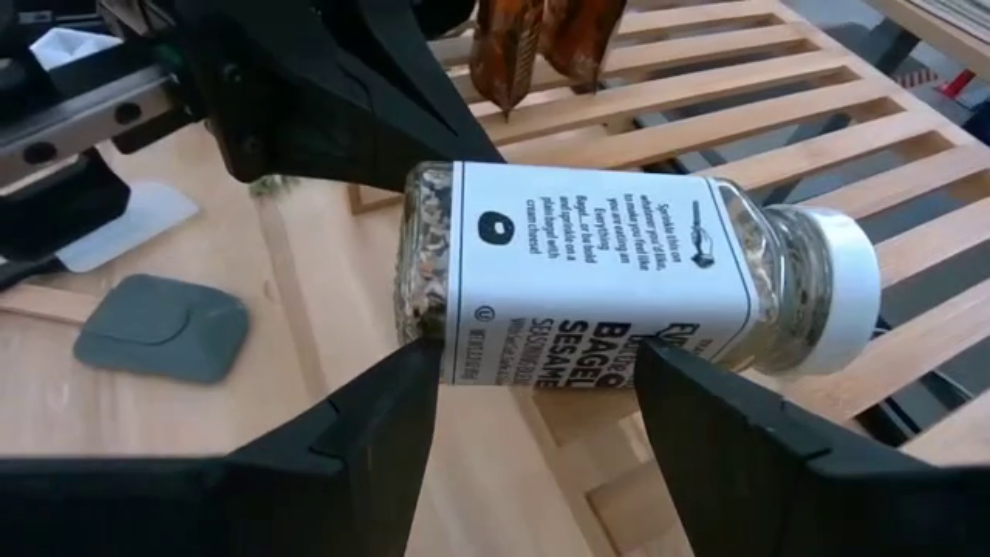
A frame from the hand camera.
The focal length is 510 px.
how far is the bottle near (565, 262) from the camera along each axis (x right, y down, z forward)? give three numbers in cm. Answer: (1.5, -0.4, 10.4)
